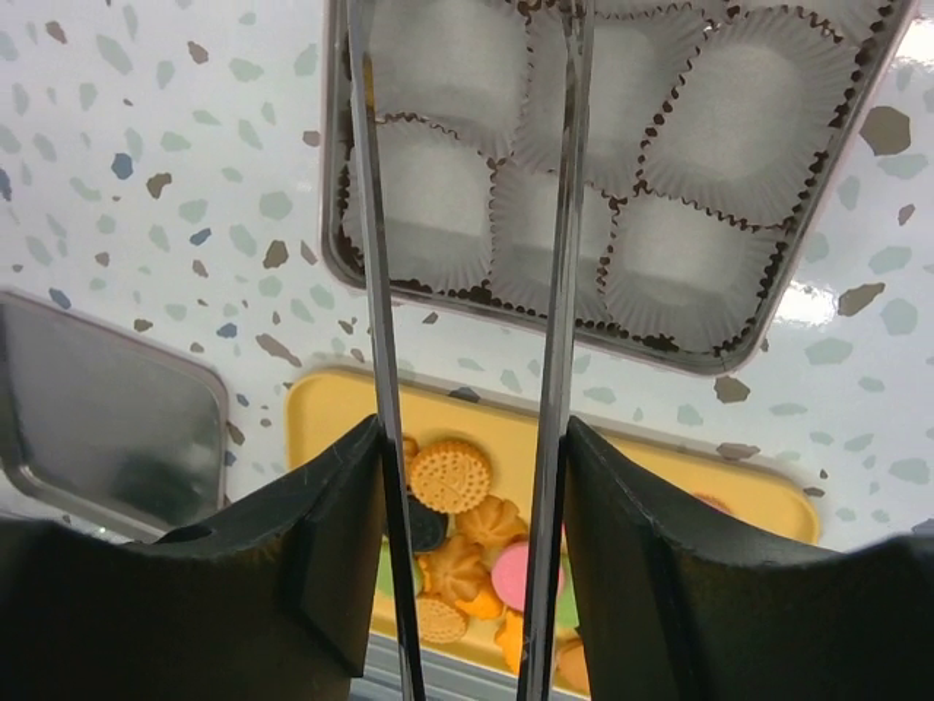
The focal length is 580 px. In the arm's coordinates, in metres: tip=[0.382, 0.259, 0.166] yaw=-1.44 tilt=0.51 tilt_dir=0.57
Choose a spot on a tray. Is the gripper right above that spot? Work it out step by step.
Tray: pixel (326, 402)
Spot straight below the gripper: (536, 297)
Gap right in the picture ≈ -0.132 m
Gap up in the picture ≈ -0.089 m
Picture right, in the arm's axes = (cos(yaw), sin(yaw)) = (cos(-1.44), sin(-1.44)) = (0.130, -0.991)
Picture up, in the arm's axes = (-sin(yaw), cos(yaw)) = (0.991, 0.130)
Move = gap right * picture right + gap up * picture up = -0.132 * (0.130, -0.991) + (-0.089) * (0.991, 0.130) = (-0.105, 0.119) m
New position = tip + move = (0.382, 0.259) + (-0.105, 0.119) = (0.277, 0.378) m
Length of the move = sqrt((-0.105)^2 + 0.119^2) = 0.159 m
Lined up (within 0.02 m)? 0.159 >= 0.02, so no
